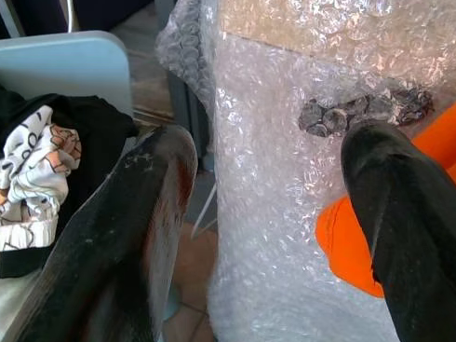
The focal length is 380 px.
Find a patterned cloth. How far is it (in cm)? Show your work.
Pixel: (6, 201)
Opposite edges: (13, 131), (13, 249)
Size in the image = 249 - 131 = 118 px
Real size ~ 9.6 cm
Distance from the camera = focal length * real size / size in the image = 380 * 9.6 / 118 = 30.9 cm
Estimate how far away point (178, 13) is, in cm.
21.0
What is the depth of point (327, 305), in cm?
23.1
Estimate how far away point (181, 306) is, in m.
0.808
